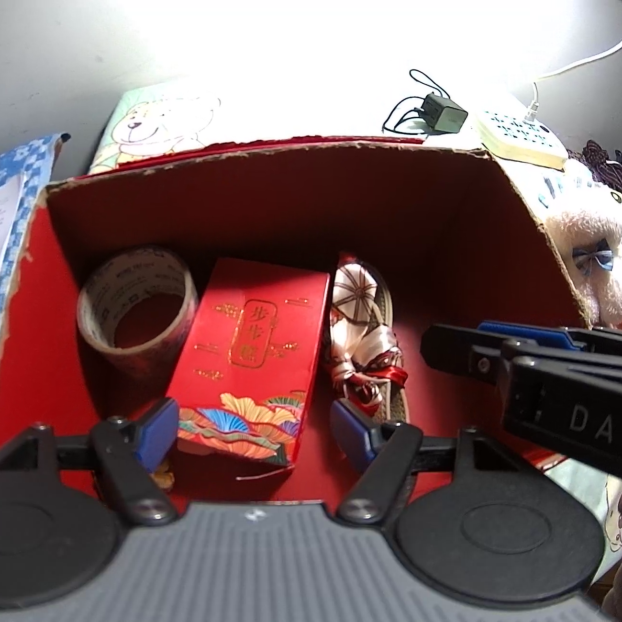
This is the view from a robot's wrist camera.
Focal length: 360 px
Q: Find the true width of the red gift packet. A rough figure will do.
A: approx. 3 inches
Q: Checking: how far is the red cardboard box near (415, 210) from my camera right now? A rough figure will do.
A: approx. 9 inches
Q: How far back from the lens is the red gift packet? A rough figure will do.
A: approx. 8 inches
